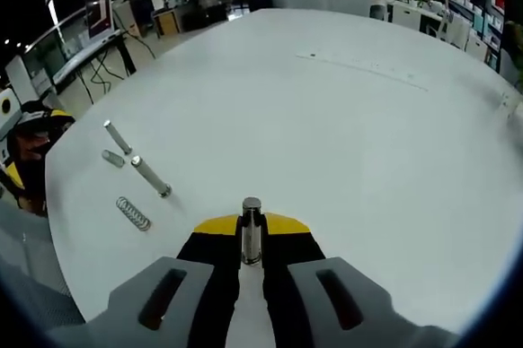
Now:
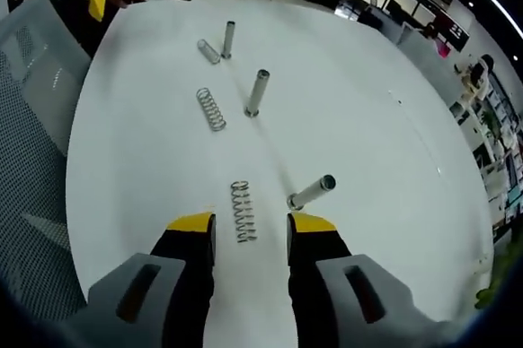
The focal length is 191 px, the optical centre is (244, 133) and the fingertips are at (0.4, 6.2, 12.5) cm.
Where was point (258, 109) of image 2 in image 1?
[169, 186]
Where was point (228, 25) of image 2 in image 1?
[107, 128]
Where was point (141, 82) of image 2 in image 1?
[83, 218]
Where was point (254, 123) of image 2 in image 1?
[170, 201]
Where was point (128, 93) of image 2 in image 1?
[80, 234]
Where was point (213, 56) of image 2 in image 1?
[117, 160]
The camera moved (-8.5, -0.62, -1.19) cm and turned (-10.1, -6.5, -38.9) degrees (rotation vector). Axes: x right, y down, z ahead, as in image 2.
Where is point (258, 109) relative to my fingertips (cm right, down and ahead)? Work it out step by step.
Same point in image 1: (169, 186)
Lens distortion: too large to triangulate
Depth by eye ≈ 21.9 cm
Right of the camera = (x - centre x) * depth / focal length = (258 - 244) * 21.9 / 191 = 1.6 cm
Down from the camera = (y - centre y) * depth / focal length = (109 - 133) * 21.9 / 191 = -2.8 cm
From the fingertips = (right, down, depth) - fingertips = (1.6, -2.8, 21.9) - (0.4, 6.2, 12.5) = (1.2, -9.0, 9.4) cm
Between the fingers? no
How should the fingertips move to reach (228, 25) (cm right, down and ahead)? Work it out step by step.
Same point in image 1: (107, 128)
Lens distortion: too large to triangulate
Depth by eye ≈ 22.5 cm
Right of the camera ≈ -2.2 cm
Down from the camera ≈ -14.4 cm
From the fingertips = (right, down, depth) - fingertips = (-2.2, -14.4, 22.5) - (0.4, 6.2, 12.5) = (-2.6, -20.6, 10.0) cm
Between the fingers? no
